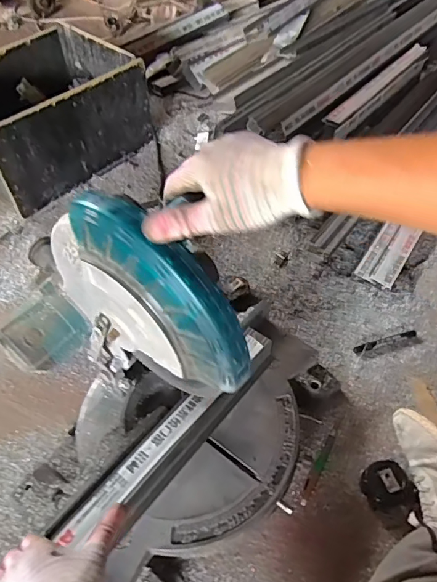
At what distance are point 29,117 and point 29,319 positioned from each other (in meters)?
0.579

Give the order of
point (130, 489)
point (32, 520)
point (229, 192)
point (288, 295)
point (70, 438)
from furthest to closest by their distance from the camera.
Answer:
1. point (288, 295)
2. point (70, 438)
3. point (32, 520)
4. point (130, 489)
5. point (229, 192)

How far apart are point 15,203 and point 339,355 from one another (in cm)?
79.9

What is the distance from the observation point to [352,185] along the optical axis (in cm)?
34.6

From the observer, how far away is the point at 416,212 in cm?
34.5

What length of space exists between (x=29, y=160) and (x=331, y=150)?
0.858 m

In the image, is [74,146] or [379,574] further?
[74,146]

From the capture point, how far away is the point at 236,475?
0.627m

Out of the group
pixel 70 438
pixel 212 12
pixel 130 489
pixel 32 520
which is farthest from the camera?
pixel 212 12

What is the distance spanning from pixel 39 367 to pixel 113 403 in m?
0.143

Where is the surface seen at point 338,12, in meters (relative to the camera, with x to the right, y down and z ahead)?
(0.415, -0.965, 1.605)

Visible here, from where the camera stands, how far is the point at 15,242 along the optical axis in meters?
1.029

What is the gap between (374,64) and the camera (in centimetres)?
132.9

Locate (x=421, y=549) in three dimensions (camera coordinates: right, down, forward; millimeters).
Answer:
(265, 337, 574)

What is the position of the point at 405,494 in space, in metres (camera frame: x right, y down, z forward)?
(0.275, 0.299, 0.651)

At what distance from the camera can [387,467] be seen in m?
0.669

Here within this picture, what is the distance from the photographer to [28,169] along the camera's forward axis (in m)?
1.034

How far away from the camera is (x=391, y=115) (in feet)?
4.402

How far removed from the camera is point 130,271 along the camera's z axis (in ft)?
1.377

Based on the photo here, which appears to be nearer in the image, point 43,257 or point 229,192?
point 229,192

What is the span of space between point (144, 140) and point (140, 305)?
3.098 feet

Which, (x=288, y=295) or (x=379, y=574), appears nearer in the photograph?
(x=379, y=574)

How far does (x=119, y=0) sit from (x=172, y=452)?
1.992 m
